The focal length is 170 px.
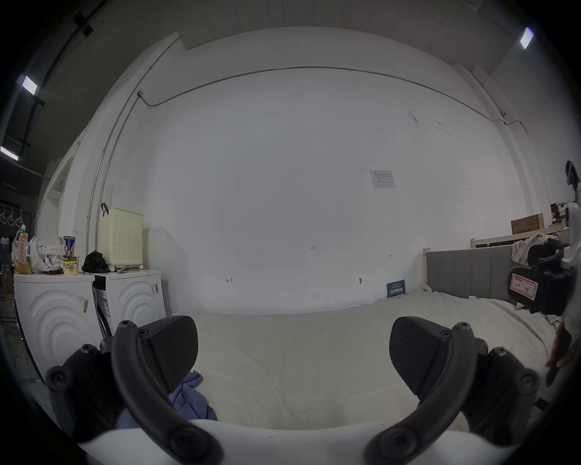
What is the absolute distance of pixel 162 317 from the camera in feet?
3.371

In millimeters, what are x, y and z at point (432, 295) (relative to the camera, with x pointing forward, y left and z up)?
(884, -983, -437)

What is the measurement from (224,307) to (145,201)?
54.45 inches

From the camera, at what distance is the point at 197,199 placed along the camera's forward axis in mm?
1343

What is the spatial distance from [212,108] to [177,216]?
4.225ft

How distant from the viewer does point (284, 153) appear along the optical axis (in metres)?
1.361

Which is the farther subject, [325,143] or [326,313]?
[325,143]

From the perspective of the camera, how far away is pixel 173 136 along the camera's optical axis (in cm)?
147.0

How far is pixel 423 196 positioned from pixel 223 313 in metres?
2.015

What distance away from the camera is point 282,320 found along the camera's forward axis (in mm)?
1013

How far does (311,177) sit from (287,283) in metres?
0.842

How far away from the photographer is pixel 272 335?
77.5 cm

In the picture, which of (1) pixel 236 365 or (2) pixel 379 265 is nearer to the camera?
(1) pixel 236 365

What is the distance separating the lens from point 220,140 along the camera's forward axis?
1417 mm

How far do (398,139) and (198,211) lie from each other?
2019 millimetres

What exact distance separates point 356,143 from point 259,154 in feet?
2.849

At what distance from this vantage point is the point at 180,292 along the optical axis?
124.4cm

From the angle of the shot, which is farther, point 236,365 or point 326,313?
point 326,313

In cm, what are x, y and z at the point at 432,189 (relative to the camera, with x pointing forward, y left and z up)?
(127.0, -136.6, 42.1)

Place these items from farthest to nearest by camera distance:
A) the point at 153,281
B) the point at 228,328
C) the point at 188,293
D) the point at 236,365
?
the point at 188,293 > the point at 153,281 > the point at 228,328 > the point at 236,365

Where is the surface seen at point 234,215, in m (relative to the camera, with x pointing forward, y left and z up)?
(1.308, 0.443, 0.140)

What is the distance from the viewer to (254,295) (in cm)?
121.7

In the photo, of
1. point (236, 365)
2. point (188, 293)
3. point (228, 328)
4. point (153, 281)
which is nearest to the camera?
point (236, 365)
